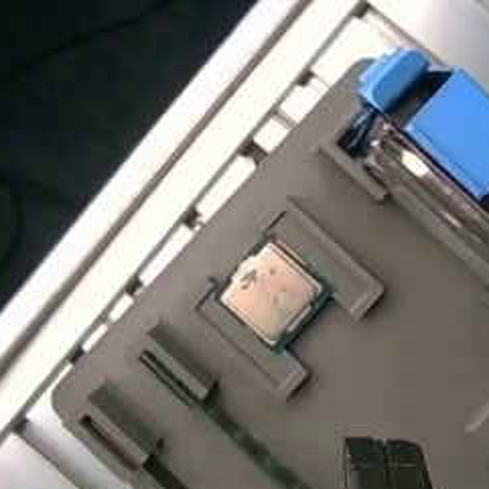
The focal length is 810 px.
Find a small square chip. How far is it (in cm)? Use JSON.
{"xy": [270, 293], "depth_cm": 33.2}
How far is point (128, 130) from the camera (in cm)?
118.0
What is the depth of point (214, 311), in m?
0.335
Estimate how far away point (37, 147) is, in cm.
118.2
